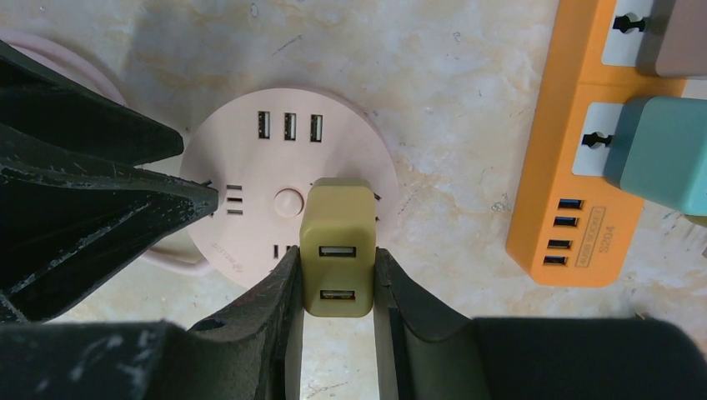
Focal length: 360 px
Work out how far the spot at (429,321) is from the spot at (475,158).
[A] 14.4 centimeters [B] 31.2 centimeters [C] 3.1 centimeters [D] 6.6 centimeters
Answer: [A] 14.4 centimeters
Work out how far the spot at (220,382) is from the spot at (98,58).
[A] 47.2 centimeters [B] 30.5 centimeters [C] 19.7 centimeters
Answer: [C] 19.7 centimeters
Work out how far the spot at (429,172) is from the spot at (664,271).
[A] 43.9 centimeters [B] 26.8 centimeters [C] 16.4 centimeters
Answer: [C] 16.4 centimeters
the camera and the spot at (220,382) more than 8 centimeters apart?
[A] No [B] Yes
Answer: [A] No
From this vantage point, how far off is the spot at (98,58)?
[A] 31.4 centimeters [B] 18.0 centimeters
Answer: [B] 18.0 centimeters
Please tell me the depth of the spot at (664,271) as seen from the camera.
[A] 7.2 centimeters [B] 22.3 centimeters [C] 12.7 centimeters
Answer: [B] 22.3 centimeters
